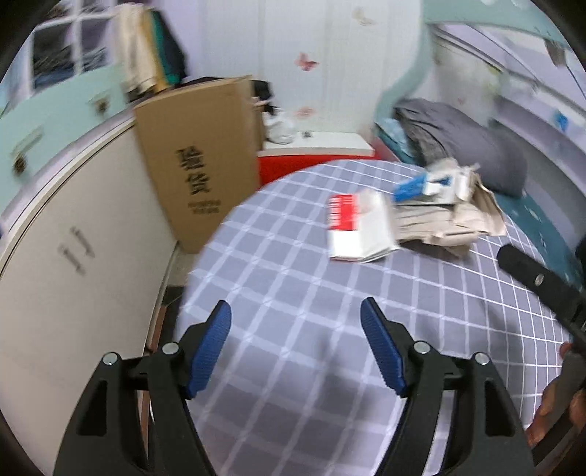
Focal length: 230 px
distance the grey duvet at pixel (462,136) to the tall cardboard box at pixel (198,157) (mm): 1262
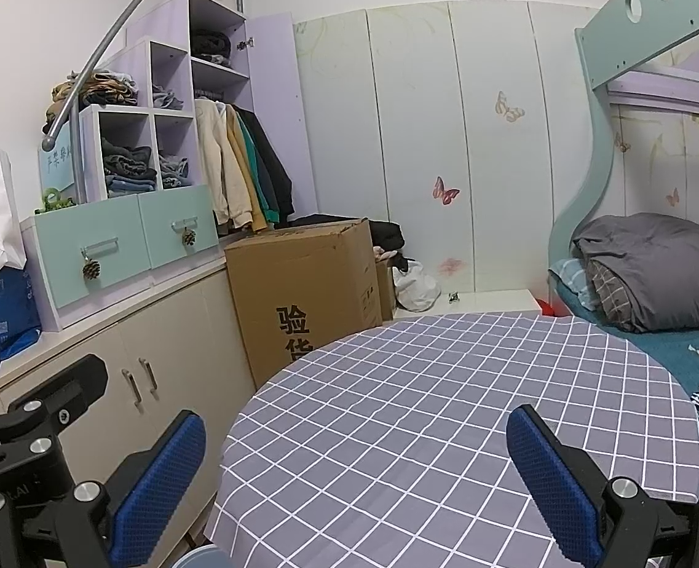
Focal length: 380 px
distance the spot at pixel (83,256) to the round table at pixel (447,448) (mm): 959
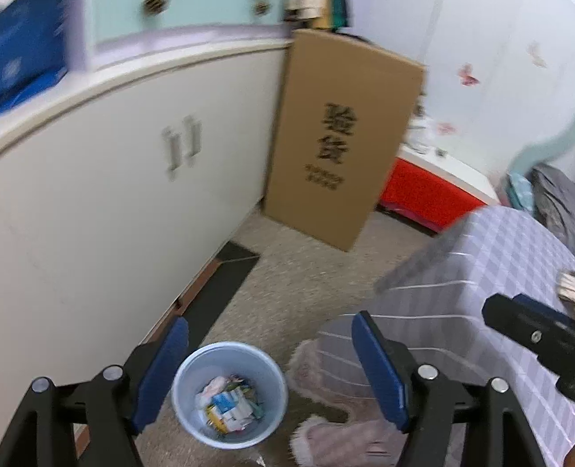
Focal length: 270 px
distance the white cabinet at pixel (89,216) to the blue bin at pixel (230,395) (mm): 594
